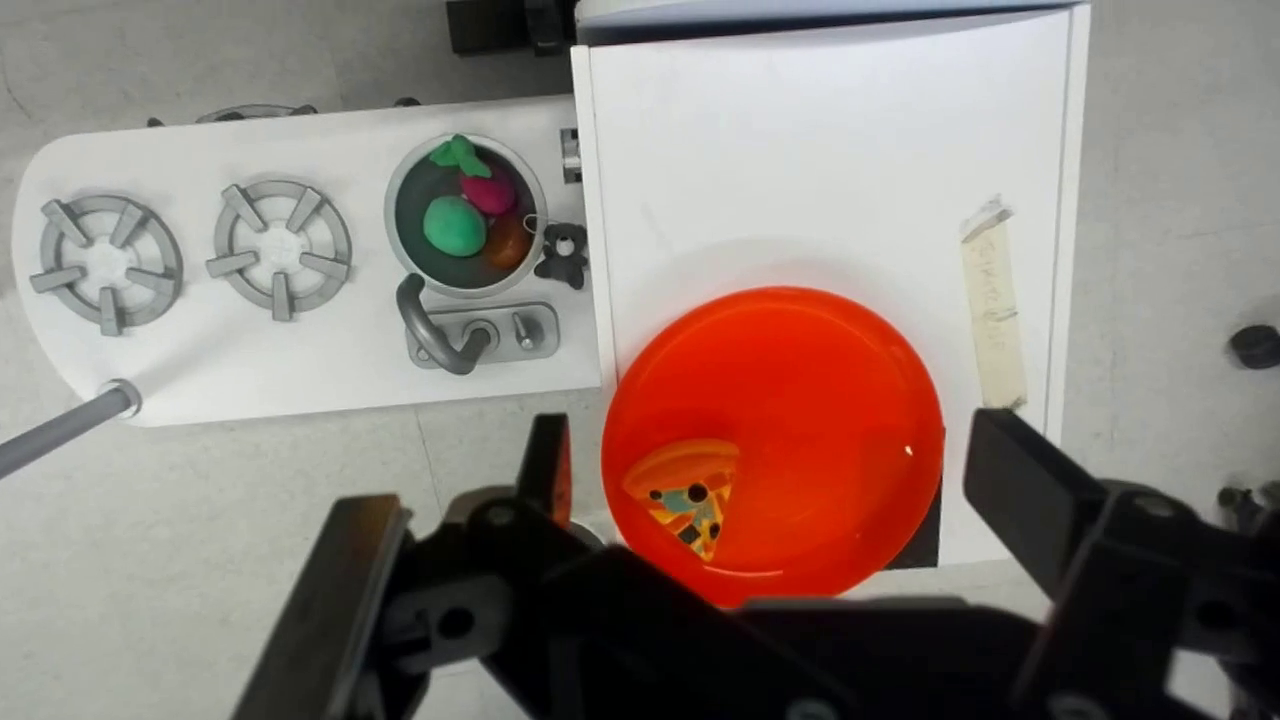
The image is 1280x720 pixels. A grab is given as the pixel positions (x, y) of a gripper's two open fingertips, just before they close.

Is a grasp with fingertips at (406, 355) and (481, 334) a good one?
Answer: Yes

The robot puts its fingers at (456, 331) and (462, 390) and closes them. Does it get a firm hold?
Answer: No

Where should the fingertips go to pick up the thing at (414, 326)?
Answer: [[433, 380], [455, 304]]

